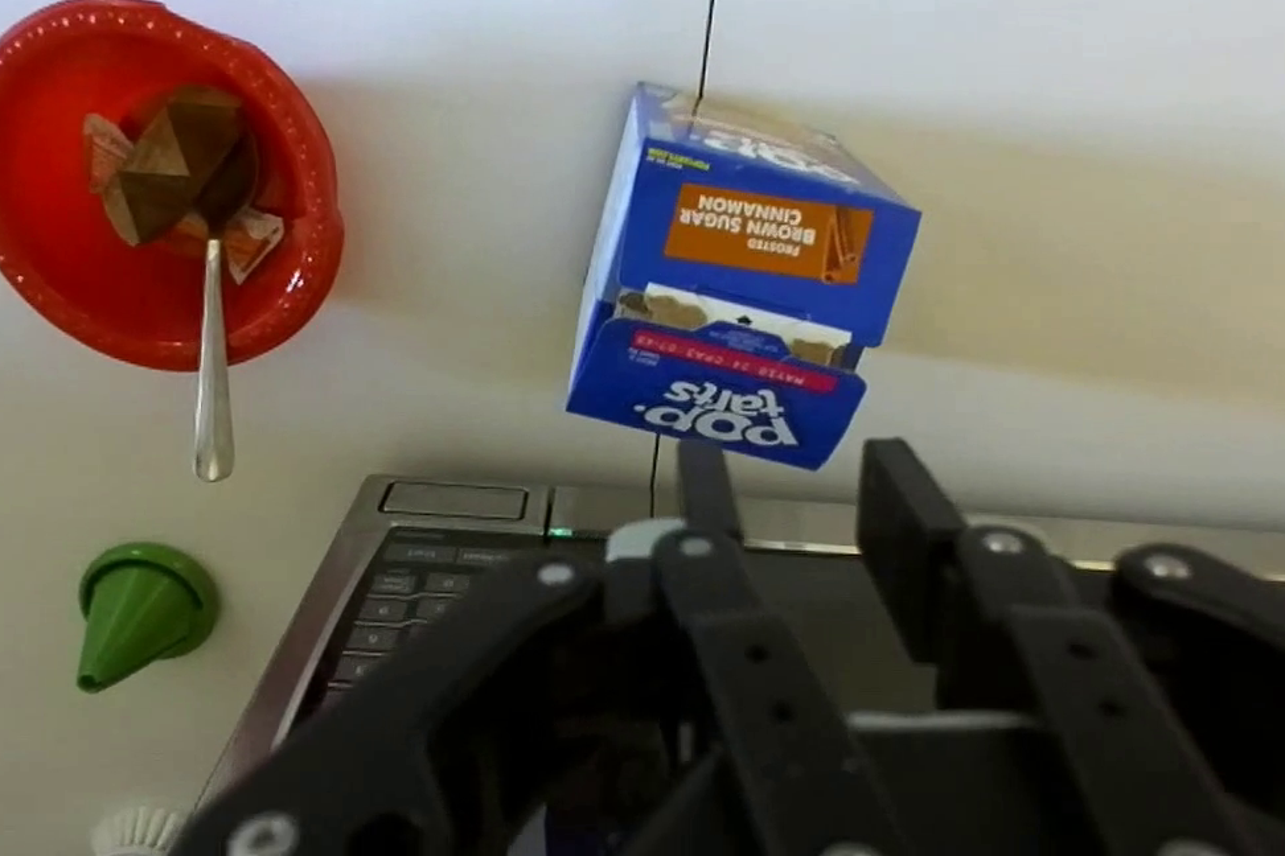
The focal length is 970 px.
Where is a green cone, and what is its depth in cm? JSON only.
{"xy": [148, 620], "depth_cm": 49.5}
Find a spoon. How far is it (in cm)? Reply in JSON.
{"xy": [214, 369], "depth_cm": 41.0}
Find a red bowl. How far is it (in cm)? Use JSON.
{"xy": [64, 237], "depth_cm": 41.3}
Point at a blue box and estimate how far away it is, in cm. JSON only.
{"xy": [770, 237], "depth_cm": 29.8}
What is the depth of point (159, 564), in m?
0.505
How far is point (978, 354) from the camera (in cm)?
46.4
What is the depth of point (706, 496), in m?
0.145
